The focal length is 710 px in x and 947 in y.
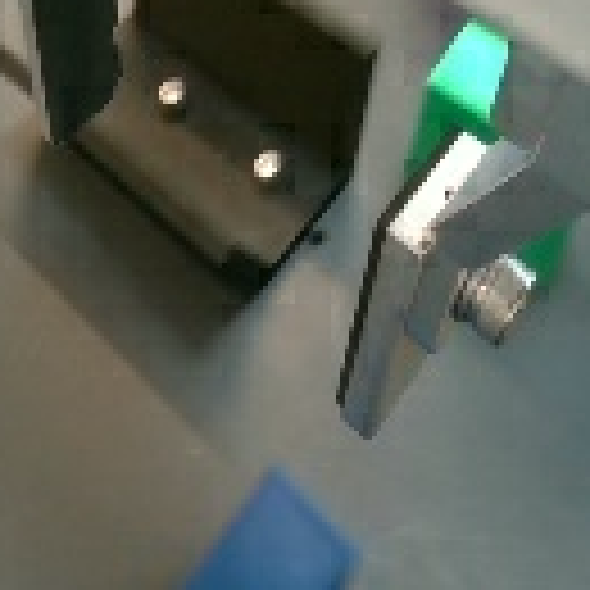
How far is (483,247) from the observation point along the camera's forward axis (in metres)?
0.108

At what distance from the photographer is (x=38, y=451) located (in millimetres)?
226

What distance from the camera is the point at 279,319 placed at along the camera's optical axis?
26.4cm

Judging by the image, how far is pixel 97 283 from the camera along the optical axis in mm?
262

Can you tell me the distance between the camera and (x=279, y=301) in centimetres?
26.7

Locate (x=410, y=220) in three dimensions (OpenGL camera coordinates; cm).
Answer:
(1.7, 0.8, -11.2)

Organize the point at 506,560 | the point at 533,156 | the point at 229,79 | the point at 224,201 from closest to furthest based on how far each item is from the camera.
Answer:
the point at 533,156, the point at 506,560, the point at 224,201, the point at 229,79

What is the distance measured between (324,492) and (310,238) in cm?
8.3

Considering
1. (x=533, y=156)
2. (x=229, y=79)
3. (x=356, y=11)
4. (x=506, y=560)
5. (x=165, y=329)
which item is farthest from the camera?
(x=356, y=11)

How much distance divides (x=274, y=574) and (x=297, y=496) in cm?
1.9

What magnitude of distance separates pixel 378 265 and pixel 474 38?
0.597 ft

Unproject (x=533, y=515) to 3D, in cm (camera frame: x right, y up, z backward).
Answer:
(7.5, -5.3, -23.8)

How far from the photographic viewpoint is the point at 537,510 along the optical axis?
0.240 metres

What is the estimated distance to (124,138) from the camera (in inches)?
11.43

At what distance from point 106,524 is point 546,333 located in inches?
6.54

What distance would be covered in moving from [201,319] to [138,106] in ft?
0.278

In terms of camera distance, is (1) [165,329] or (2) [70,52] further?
(1) [165,329]

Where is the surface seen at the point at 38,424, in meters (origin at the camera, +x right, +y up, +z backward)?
(-0.087, -0.033, -0.230)

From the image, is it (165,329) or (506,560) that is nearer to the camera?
(506,560)

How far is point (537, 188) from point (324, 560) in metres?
0.112

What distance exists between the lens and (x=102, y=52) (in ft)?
0.555

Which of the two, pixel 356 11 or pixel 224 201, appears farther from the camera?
pixel 356 11

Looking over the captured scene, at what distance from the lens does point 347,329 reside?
265 mm
